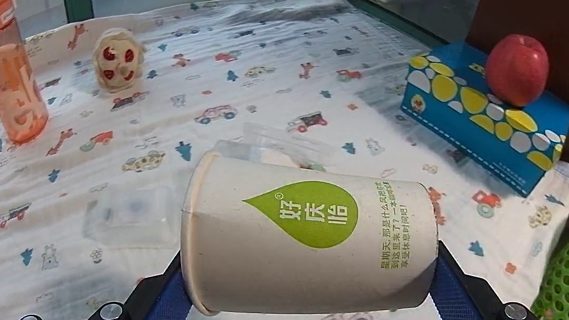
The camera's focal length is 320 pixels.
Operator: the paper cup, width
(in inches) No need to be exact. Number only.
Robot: 2
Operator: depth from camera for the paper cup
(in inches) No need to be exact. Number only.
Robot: 4
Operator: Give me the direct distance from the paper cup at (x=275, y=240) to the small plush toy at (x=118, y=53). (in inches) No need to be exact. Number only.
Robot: 16
